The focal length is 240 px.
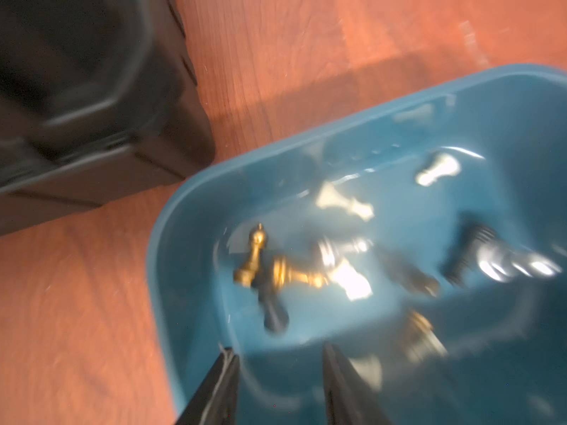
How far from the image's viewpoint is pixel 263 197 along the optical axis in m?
0.180

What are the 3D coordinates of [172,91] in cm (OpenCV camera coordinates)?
(-4.5, -4.6, 9.8)

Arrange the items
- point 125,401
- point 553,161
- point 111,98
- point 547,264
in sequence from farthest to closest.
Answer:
1. point 125,401
2. point 547,264
3. point 553,161
4. point 111,98

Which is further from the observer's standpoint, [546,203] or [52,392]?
[52,392]

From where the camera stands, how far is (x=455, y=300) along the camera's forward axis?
17.6 cm

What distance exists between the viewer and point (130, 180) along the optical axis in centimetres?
16.0

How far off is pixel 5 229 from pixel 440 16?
1.252 ft

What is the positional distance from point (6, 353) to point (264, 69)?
309 millimetres

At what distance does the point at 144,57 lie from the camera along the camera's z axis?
0.284 ft

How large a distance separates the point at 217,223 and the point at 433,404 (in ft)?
0.645

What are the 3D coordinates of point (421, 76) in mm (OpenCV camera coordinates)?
(115, -106, 198)

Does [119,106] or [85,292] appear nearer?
[119,106]

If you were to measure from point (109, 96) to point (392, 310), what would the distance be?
203 mm

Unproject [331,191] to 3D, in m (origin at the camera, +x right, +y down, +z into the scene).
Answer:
(0.037, -0.015, 0.187)

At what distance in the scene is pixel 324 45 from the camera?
0.679 feet

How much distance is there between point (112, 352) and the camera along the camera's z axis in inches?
7.47

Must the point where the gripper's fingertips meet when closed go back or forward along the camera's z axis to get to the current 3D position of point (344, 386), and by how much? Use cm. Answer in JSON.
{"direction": "back", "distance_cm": 2.6}

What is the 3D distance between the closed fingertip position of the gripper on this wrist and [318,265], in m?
0.092

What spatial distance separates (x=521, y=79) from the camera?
0.411 feet

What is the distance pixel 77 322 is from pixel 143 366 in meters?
0.065

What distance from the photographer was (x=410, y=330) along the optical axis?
17.6 centimetres

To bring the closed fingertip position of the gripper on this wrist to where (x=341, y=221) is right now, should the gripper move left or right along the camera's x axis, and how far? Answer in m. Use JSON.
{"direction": "right", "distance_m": 0.045}

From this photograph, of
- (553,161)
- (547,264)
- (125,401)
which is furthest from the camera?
(125,401)

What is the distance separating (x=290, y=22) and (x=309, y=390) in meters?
0.283

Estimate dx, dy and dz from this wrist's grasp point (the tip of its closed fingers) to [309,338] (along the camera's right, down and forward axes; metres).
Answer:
(0.020, 0.038, 0.085)

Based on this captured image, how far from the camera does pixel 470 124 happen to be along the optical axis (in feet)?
0.531
